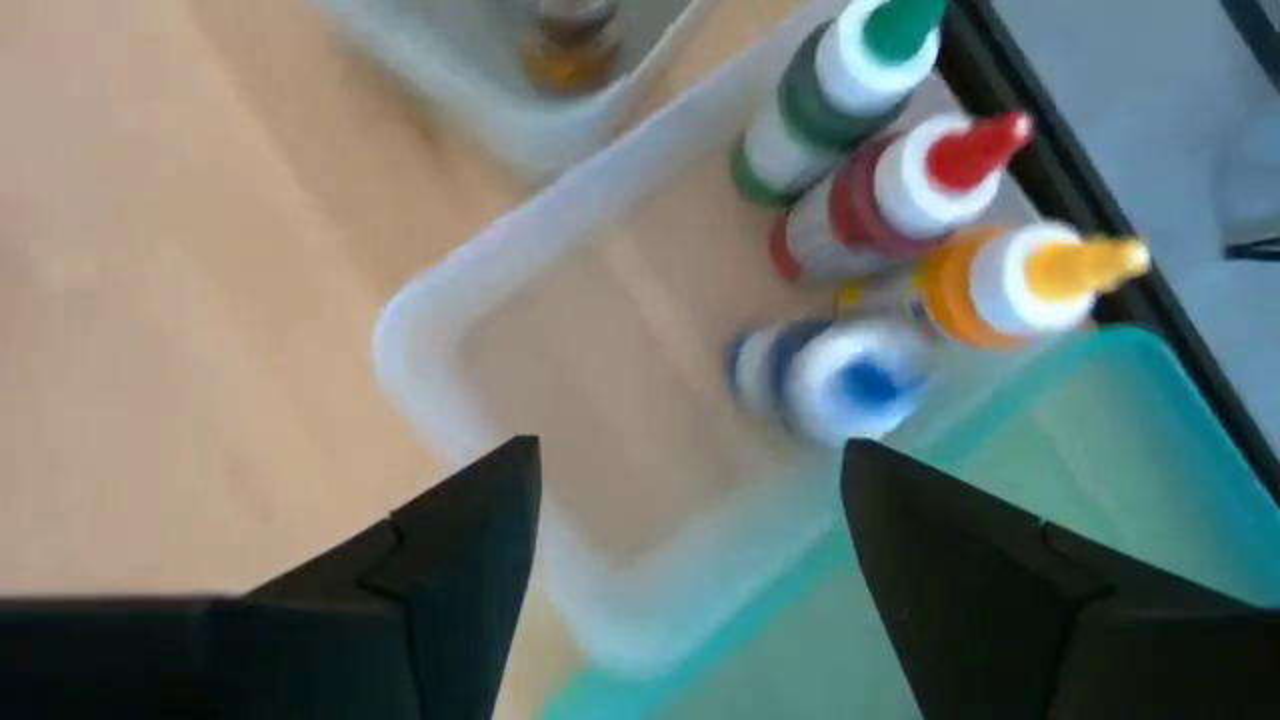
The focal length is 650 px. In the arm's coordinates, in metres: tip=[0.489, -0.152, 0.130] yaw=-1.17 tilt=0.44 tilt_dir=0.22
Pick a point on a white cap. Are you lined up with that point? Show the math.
White cap: pixel (865, 87)
Spot straight below the gripper: (635, 430)
Gap right in the picture ≈ 0.052 m
Gap up in the picture ≈ 0.092 m
Picture right, in the arm's axes = (cos(yaw), sin(yaw)) = (cos(-1.17), sin(-1.17)) = (0.390, -0.921)
Picture up, in the arm's axes = (-sin(yaw), cos(yaw)) = (0.921, 0.390)
Move = gap right × picture right + gap up × picture up = 0.052 × (0.390, -0.921) + 0.092 × (0.921, 0.390) = (0.105, -0.012) m
New position = tip + move = (0.489, -0.152) + (0.105, -0.012) = (0.594, -0.164) m
Length of the move = √(0.105² + (-0.012)²) = 0.106 m
Lined up (within 0.02 m)? 0.106 ≥ 0.02, so no
